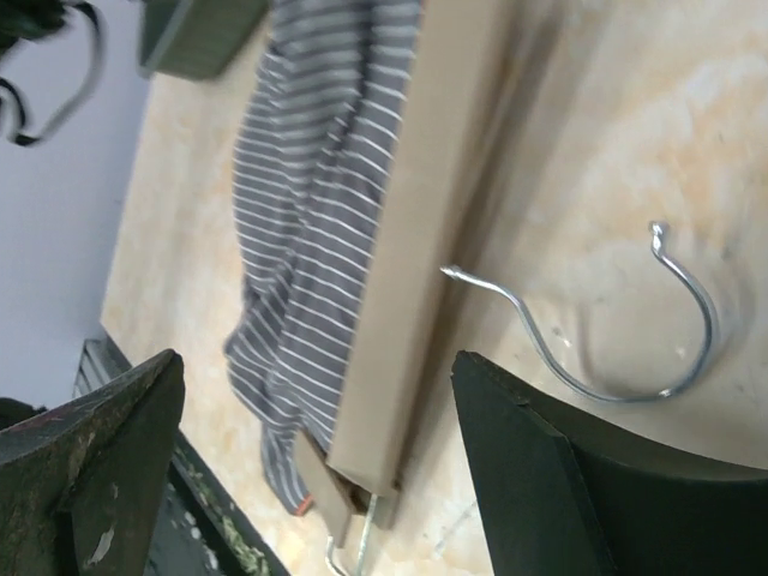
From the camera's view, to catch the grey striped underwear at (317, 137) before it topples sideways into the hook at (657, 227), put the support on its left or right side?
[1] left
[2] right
2
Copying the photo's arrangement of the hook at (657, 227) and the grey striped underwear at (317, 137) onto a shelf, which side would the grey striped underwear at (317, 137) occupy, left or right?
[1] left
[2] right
1
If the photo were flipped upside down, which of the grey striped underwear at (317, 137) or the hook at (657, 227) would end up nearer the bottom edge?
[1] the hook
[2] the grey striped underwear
2
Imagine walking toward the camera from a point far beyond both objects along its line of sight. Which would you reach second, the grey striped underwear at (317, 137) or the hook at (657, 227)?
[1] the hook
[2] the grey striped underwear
1
